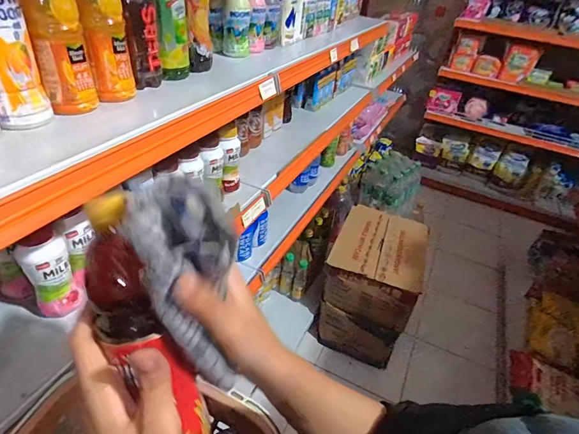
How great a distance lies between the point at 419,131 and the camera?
2.395m

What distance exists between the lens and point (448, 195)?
2.353 metres

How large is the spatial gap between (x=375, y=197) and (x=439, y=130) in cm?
109.0

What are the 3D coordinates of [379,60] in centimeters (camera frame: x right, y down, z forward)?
(37.7, -65.7, 153.2)

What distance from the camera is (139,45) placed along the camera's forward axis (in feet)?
1.620

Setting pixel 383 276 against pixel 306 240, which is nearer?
pixel 383 276

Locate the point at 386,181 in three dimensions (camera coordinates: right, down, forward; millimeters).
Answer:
(384, -140, 1446)

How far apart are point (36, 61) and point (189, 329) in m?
0.359

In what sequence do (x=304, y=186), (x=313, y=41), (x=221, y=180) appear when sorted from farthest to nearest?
(x=304, y=186)
(x=313, y=41)
(x=221, y=180)

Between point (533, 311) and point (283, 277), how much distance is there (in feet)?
3.052

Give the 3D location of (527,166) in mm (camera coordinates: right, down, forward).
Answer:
(1379, -294, 2116)

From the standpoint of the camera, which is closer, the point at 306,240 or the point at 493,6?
the point at 306,240

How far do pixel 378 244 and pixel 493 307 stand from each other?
25.33 inches

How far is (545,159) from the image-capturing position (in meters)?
2.053

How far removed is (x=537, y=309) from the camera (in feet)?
4.373

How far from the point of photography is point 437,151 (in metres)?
2.273

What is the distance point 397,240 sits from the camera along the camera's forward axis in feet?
4.296

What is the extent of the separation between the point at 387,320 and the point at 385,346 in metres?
0.113

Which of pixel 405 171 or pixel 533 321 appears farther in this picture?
pixel 405 171

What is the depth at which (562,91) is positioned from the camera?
5.461 ft

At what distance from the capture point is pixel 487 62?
1.909 metres

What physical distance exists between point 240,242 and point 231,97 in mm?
446

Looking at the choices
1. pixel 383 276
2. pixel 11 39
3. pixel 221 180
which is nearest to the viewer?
pixel 11 39
